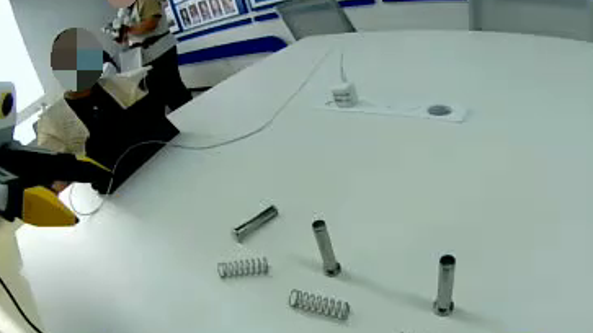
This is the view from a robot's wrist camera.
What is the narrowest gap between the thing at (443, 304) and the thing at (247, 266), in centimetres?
16.1 cm.
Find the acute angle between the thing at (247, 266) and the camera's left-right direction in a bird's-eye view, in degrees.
2°.
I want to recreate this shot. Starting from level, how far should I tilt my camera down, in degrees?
30°.
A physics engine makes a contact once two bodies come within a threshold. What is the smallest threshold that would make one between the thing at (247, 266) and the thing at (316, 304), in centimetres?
4.4 cm.
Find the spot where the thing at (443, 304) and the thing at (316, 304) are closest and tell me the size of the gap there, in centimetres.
6.8 cm.
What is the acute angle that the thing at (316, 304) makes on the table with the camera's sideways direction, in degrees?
26°.
